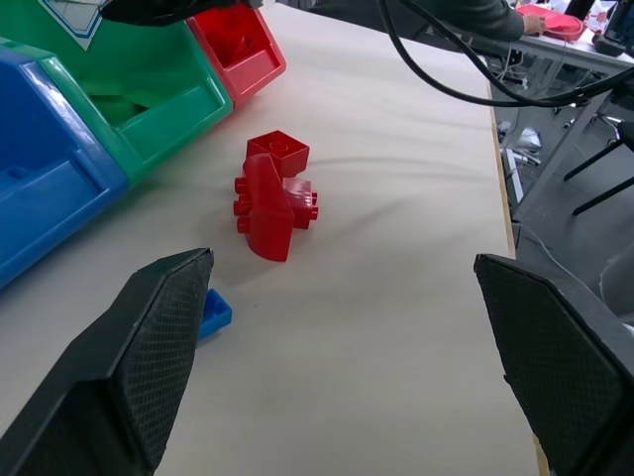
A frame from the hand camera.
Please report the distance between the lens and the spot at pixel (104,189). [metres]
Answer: Roughly 0.18 m.
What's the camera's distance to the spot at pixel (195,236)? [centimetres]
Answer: It's about 22 cm away.
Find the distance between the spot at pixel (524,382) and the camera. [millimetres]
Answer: 78 mm or so.
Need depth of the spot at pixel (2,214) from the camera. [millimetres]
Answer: Somewhere near 146 mm.
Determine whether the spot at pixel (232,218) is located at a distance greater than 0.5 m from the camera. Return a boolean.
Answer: False
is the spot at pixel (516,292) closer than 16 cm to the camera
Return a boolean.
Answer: True
